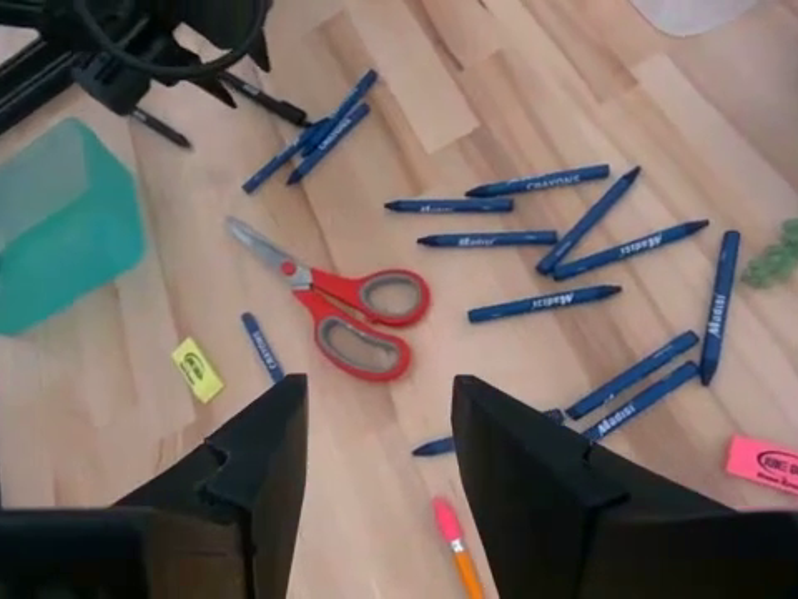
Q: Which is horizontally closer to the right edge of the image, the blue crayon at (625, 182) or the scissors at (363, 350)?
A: The blue crayon.
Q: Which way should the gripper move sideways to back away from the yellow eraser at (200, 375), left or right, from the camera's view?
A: Right.
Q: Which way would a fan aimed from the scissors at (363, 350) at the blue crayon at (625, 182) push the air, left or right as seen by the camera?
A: Right.
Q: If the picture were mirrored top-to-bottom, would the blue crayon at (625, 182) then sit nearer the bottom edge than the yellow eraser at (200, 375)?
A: Yes.
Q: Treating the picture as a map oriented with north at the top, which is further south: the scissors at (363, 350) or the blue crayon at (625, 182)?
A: The scissors.
